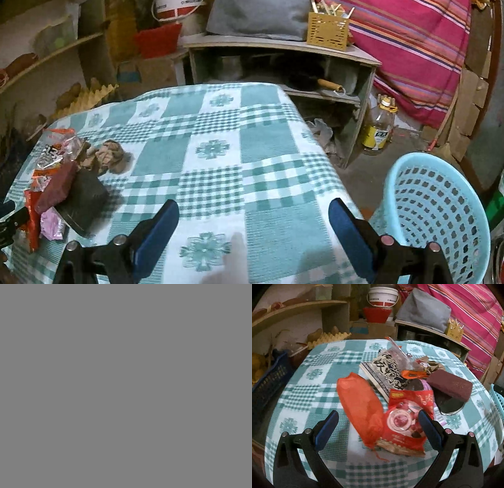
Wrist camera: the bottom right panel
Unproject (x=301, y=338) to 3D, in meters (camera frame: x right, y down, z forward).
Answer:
(-0.529, -0.314, 0.460)

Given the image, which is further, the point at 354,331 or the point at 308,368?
the point at 354,331

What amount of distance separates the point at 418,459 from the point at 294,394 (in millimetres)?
263

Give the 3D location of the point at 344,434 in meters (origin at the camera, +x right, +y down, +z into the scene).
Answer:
(-0.048, 0.073, 0.121)

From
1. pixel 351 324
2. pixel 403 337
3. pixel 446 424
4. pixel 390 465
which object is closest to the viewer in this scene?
pixel 390 465

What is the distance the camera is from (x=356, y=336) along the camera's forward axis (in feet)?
2.199

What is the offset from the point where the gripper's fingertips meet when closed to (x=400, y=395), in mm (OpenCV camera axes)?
(30, -18, 0)

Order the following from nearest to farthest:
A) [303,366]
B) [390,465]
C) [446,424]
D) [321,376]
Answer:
[390,465]
[446,424]
[321,376]
[303,366]

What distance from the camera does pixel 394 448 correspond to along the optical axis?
0.337ft

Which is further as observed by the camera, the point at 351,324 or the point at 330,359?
the point at 351,324

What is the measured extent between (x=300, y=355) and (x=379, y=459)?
1.576 feet

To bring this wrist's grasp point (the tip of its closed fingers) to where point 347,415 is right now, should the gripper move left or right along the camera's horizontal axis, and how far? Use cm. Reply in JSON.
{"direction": "left", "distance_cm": 4.8}

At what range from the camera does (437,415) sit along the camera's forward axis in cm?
14.1

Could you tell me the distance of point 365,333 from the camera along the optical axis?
64.7 cm

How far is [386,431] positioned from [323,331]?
2.934 ft

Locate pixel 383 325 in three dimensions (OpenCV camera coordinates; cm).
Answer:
(4.2, -40.4, 58.4)

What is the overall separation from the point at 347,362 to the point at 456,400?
272 mm

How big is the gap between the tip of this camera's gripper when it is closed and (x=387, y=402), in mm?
37

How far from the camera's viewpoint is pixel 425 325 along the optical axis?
67.7cm

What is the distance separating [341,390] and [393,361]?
0.114m

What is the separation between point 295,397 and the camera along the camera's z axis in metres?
0.153

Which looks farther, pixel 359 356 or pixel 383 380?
pixel 359 356

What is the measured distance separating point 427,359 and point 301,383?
1.012ft

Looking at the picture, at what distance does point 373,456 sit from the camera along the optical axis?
10.0cm

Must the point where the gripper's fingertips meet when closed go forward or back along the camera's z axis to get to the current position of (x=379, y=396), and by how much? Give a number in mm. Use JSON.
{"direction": "forward", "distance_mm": 46}

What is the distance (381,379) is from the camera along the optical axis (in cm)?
16.4

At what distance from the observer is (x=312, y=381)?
19.1 centimetres
